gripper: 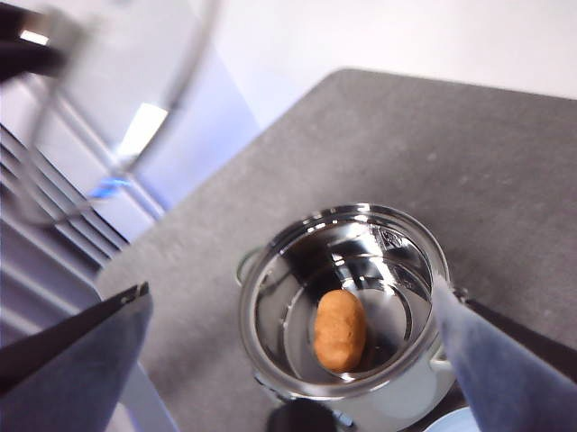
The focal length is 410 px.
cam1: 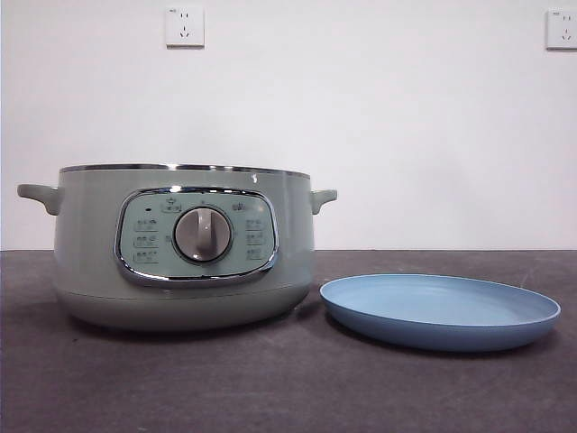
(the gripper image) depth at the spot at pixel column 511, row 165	0.624 meters
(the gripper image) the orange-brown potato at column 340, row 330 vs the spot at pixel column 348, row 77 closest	the orange-brown potato at column 340, row 330
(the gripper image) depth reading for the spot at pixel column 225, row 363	0.593 meters
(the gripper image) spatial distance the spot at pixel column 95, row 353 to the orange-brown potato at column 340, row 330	0.368 meters
